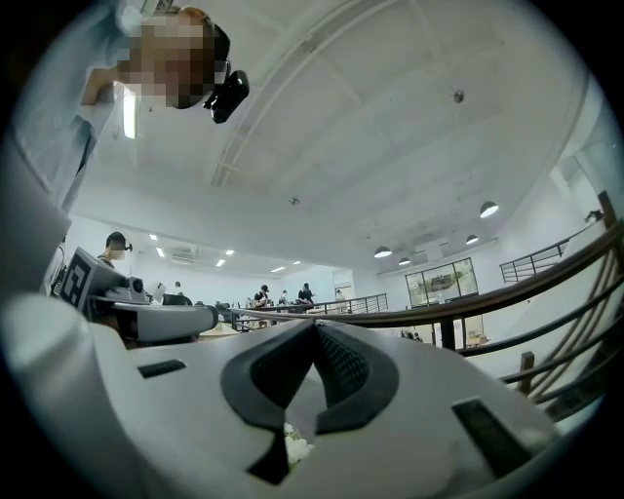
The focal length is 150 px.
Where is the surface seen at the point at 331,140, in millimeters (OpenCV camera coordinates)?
(320, -1919, 2338)

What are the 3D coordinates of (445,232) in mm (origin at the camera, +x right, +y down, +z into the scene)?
(5588, -595, 5033)

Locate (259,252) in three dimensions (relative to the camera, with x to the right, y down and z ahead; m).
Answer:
(-1.213, 0.147, 3.235)

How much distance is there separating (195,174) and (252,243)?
1.919 m

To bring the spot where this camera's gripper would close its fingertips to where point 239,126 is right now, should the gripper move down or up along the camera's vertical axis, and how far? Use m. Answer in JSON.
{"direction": "up", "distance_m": 1.776}

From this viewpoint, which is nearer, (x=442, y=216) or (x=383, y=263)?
(x=442, y=216)

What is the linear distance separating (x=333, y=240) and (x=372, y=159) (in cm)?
281.7

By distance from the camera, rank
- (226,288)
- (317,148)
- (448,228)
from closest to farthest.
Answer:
1. (317,148)
2. (448,228)
3. (226,288)

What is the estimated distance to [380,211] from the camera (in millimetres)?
4404

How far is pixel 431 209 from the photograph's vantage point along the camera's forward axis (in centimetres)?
409.4

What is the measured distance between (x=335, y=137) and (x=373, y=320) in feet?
9.250

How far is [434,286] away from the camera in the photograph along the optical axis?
559.7 centimetres

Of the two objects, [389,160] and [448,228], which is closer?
[389,160]

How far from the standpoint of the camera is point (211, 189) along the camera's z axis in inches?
105.28

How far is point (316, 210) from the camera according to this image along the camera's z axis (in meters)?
4.282

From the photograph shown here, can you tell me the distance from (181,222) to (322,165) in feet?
9.929

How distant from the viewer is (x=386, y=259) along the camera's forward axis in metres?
6.849

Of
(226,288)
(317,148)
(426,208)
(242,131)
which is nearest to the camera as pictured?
(242,131)

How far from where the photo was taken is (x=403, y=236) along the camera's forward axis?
5.789m

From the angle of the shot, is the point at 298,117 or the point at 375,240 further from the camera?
the point at 375,240

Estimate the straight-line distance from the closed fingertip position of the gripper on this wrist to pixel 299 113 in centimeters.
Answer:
272.4

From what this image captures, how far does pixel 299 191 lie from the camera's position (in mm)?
3545

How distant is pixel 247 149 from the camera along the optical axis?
2261 mm

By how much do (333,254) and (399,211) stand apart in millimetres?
2582

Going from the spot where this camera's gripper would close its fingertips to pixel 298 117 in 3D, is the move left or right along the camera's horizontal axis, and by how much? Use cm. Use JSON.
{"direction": "left", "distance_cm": 22.1}

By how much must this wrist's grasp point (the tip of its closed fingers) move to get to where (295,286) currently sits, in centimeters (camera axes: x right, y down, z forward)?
(-74.5, 165.8, 611.1)

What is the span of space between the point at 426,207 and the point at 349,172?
303.5 centimetres
